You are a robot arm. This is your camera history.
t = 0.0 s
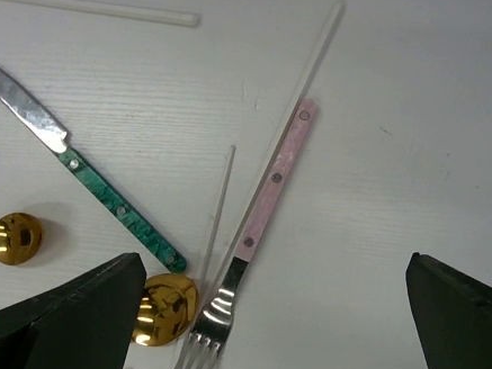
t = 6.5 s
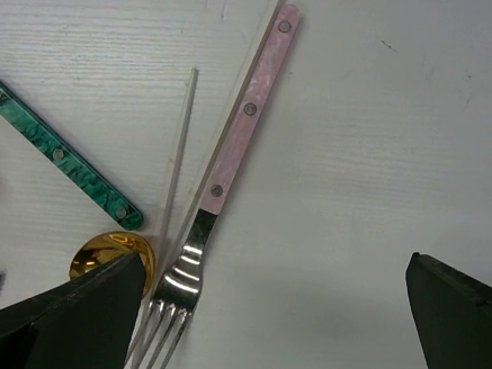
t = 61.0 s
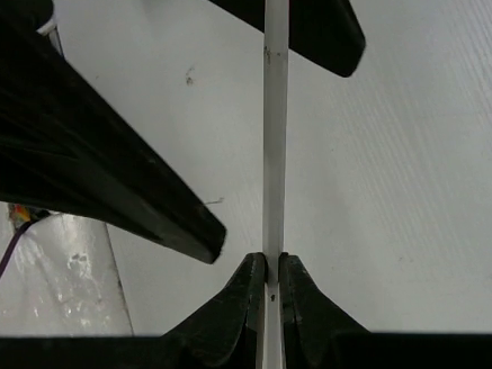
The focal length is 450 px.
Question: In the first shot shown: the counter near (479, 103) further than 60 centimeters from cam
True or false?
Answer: false

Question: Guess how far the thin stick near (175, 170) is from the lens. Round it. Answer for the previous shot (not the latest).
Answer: about 25 centimeters

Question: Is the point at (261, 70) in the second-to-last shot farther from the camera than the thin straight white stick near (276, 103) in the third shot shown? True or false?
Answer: true

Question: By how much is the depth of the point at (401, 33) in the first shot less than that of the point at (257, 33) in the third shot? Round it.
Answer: 9 centimeters

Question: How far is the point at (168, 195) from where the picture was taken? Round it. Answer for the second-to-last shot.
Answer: about 25 centimeters

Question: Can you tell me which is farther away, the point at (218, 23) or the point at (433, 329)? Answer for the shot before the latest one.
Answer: the point at (218, 23)

